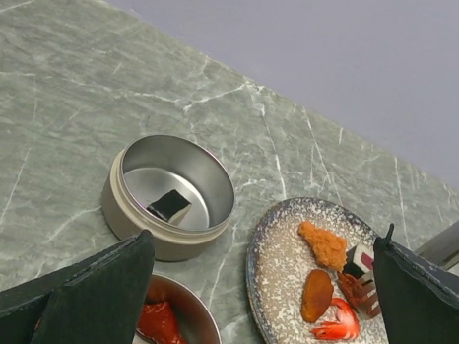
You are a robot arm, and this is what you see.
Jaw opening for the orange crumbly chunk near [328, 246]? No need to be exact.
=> 0.04 m
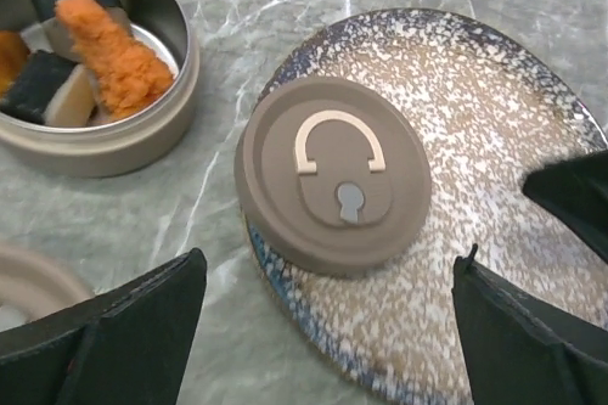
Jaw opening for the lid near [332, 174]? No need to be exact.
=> 0.11 m
